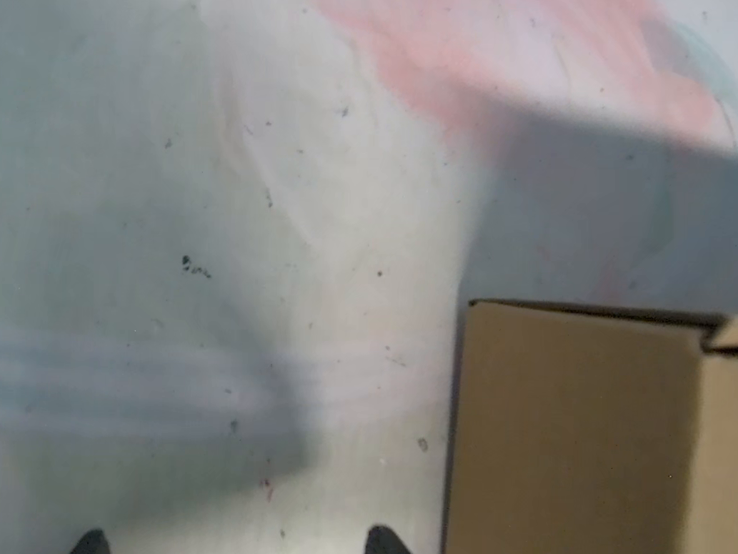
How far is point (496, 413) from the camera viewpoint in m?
0.126

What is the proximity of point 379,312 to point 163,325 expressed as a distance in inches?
2.12

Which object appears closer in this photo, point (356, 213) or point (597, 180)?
point (356, 213)

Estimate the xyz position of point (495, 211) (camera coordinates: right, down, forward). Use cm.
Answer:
(3.2, -1.6, 14.5)

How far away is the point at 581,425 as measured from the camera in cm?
10.7

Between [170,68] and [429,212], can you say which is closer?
[170,68]

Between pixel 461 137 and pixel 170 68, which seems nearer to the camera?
pixel 170 68

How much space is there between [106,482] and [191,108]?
0.250 ft

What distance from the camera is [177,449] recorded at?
0.098 metres

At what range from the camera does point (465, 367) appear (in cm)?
13.6

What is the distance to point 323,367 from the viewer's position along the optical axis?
0.117 m

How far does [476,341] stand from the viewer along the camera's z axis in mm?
133

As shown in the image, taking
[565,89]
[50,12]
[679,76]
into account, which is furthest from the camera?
[679,76]

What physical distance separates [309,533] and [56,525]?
5.7 cm

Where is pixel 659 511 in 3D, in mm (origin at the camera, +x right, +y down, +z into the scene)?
(45, 36, 96)

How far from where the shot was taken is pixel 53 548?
0.275 ft

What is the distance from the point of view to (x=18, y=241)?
0.080 metres

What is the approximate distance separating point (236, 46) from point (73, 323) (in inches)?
2.64

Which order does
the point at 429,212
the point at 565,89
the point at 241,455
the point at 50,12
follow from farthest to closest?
the point at 565,89 > the point at 429,212 > the point at 241,455 > the point at 50,12

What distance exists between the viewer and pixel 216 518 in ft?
0.336

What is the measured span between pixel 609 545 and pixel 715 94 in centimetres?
15.1

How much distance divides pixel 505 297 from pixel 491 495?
1.90 inches

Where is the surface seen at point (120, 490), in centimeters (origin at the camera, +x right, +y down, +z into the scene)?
(-5.1, 4.2, 9.1)
